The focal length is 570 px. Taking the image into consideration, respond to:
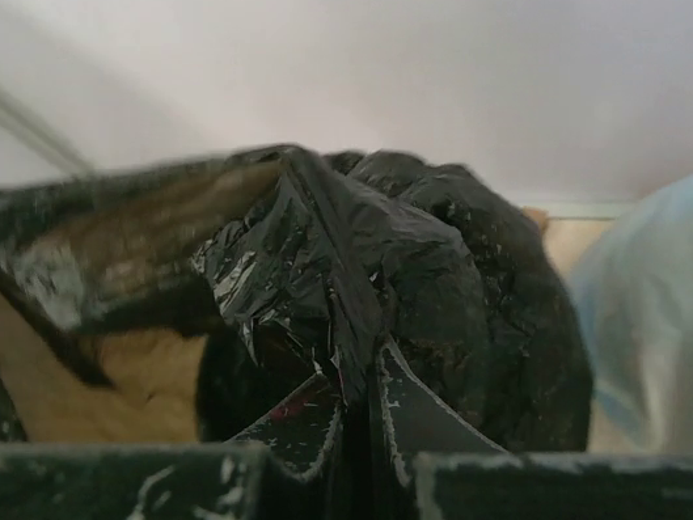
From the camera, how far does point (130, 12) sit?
60.6 cm

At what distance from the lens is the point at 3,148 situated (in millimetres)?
845

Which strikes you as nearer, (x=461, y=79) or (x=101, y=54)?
(x=461, y=79)

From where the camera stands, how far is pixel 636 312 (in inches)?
13.48

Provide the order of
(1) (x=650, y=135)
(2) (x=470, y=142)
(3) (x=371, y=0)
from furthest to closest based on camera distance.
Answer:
(2) (x=470, y=142), (1) (x=650, y=135), (3) (x=371, y=0)

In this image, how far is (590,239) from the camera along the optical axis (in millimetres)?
632

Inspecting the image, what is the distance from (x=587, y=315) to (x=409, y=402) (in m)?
0.390

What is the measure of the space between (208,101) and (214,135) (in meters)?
0.073

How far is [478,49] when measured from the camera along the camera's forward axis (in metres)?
0.518

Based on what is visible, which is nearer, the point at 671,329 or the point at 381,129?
the point at 671,329

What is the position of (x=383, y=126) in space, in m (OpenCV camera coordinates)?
(0.044, -0.156, 0.662)

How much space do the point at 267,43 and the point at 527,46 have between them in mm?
262

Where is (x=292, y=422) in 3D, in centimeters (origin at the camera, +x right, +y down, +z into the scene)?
(-0.8, 2.4, 8.4)

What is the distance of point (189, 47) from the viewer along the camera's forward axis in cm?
63.1

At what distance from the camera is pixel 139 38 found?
25.16 inches

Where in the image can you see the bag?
[350, 266]

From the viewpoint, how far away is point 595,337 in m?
0.421

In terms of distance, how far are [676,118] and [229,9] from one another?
1.467 ft
